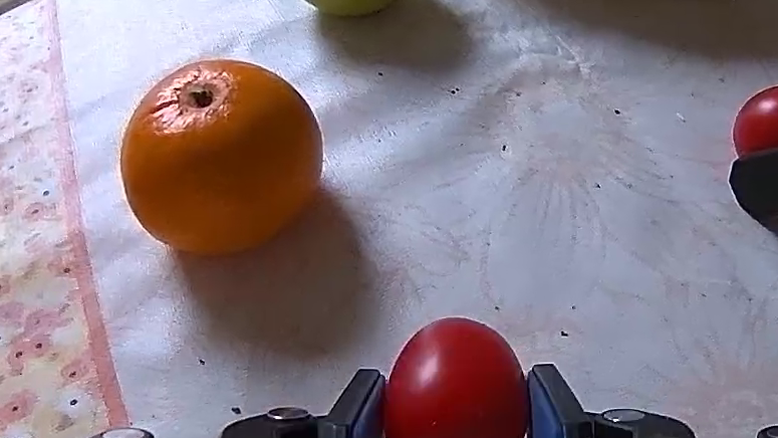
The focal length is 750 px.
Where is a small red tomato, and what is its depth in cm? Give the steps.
Position in the image: (456, 406)
Endpoints: (384, 397), (527, 397)
Size in pixels = 527 - 384 = 143 px
Physical size ~ 2.7 cm
Depth = focal length * physical size / size in pixels = 750 * 2.7 / 143 = 14.2 cm
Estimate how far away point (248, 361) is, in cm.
19.3
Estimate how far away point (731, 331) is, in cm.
19.0
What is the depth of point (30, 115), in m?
0.26
